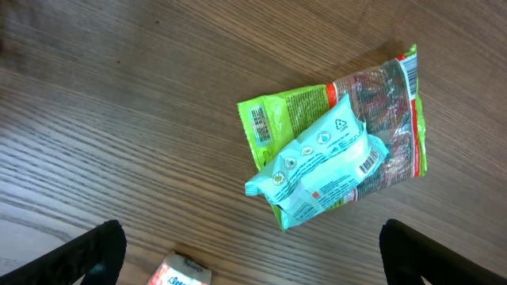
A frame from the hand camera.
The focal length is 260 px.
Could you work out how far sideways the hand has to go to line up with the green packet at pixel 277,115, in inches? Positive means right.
0.8
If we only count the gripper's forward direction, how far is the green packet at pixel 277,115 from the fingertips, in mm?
151
